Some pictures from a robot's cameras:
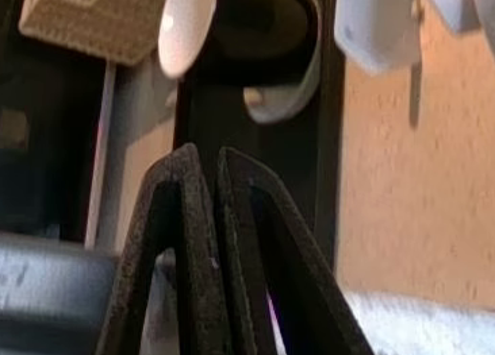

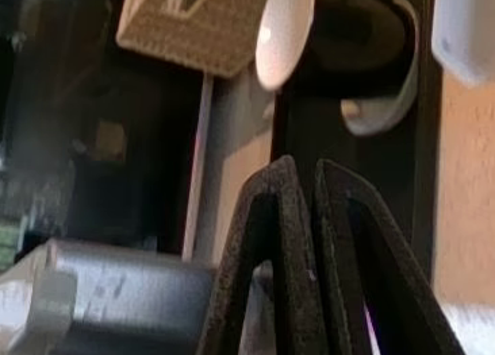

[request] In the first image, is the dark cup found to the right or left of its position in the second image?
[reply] Left.
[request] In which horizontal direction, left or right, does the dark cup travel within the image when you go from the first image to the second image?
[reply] Right.
